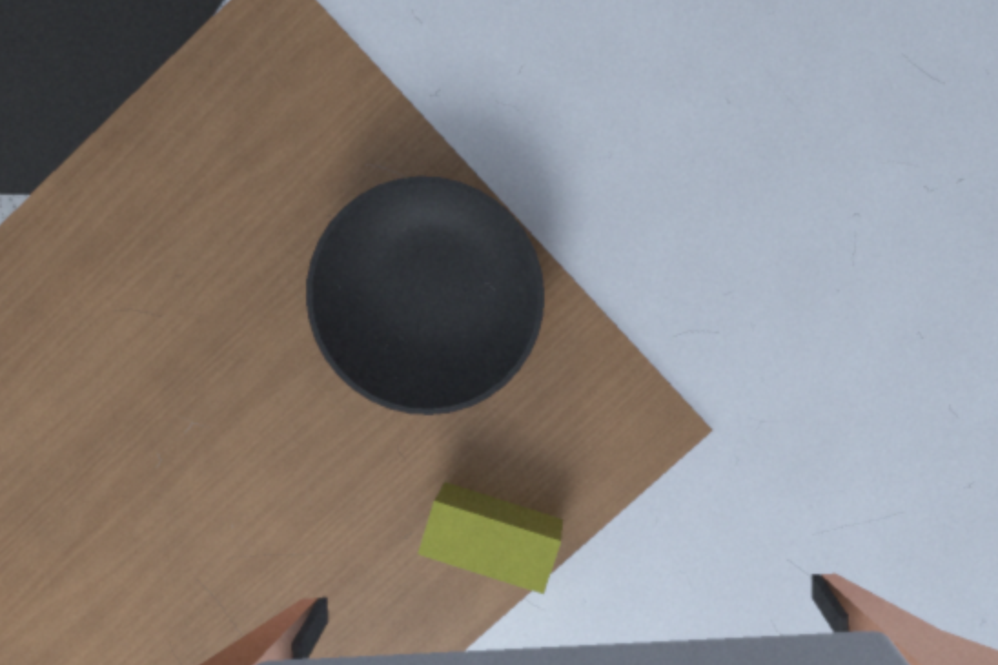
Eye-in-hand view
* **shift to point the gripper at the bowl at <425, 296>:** left 6.8 centimetres / up 2.7 centimetres
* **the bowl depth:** 35.5 centimetres
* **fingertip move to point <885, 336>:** right 15.9 centimetres / up 0.8 centimetres / forward 21.8 centimetres
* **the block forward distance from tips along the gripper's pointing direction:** 20.4 centimetres
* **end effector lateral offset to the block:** left 3.3 centimetres
